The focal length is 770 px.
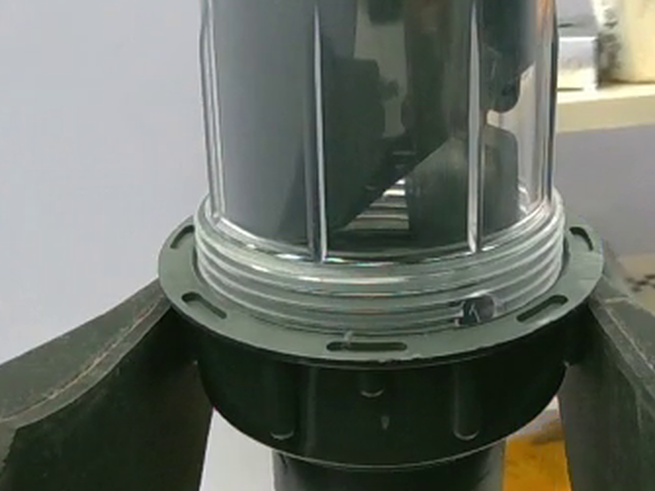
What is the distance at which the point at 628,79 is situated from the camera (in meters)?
0.55

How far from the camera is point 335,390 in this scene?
0.324 ft

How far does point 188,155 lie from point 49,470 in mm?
606

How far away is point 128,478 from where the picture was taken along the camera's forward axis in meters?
0.10

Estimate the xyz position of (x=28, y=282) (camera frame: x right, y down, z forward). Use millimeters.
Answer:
(-237, 28, 649)

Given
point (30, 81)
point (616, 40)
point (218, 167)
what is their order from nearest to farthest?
point (218, 167) < point (616, 40) < point (30, 81)

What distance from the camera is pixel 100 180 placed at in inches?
25.69

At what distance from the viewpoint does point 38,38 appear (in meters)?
0.61

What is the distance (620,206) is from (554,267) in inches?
31.31

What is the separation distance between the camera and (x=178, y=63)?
65.4 centimetres

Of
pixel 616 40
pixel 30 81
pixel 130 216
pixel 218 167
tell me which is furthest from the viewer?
pixel 130 216

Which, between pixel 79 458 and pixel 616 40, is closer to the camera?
pixel 79 458

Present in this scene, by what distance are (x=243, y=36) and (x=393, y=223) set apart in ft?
0.10

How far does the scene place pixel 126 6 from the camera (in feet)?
2.06

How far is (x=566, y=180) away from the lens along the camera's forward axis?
0.81m

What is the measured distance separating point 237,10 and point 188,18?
58.9cm

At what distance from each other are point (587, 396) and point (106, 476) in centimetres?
6.8

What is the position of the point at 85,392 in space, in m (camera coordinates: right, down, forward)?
(-0.027, 0.016, 0.091)

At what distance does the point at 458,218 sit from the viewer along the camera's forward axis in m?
0.10

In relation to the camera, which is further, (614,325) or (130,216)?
(130,216)

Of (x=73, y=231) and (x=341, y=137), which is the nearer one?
(x=341, y=137)

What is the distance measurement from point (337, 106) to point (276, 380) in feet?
0.12

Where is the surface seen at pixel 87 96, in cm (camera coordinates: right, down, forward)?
(-19.2, -12.1, 63.4)
